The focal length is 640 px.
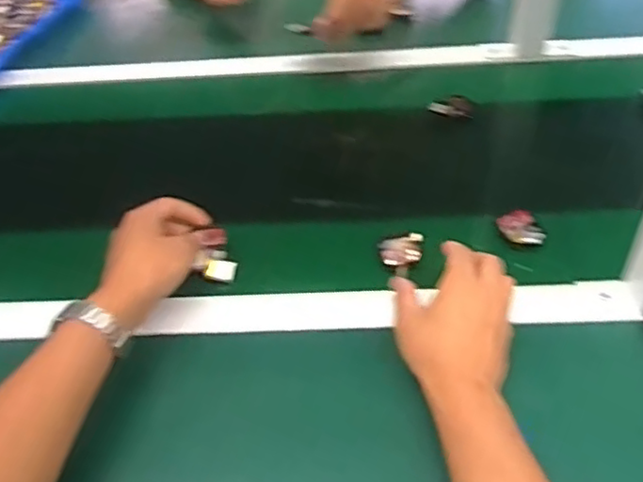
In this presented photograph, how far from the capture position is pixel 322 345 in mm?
527

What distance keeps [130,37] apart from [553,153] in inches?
26.87

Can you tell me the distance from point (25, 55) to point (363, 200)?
0.565 m

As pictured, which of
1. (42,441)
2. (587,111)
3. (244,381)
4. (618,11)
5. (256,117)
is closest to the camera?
(42,441)

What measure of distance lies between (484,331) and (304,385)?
0.143m

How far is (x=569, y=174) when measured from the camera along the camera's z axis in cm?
90.1

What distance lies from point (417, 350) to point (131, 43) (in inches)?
30.88

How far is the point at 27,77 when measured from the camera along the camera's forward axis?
89.9 centimetres

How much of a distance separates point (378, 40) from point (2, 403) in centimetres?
72.4

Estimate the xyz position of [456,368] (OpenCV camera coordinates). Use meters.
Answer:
(0.093, 0.088, 0.457)

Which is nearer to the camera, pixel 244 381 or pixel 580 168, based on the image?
pixel 244 381

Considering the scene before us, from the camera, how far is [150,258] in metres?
0.523

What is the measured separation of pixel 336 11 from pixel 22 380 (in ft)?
1.819

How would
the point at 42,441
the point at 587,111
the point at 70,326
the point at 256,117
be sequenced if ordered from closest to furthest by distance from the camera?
the point at 42,441, the point at 70,326, the point at 587,111, the point at 256,117

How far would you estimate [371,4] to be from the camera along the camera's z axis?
2.559ft

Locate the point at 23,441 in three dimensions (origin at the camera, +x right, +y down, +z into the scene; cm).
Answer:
(-18.7, 12.5, 41.0)

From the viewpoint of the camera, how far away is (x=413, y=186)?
1.000 meters

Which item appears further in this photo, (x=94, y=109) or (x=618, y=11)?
(x=618, y=11)

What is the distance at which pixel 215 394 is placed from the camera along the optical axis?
1.655 feet

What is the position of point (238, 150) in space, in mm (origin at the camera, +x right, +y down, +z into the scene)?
(-130, -143, 1001)

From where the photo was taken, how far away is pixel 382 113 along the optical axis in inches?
30.96

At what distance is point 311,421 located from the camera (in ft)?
1.621

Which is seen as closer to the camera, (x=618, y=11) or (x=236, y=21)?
(x=236, y=21)
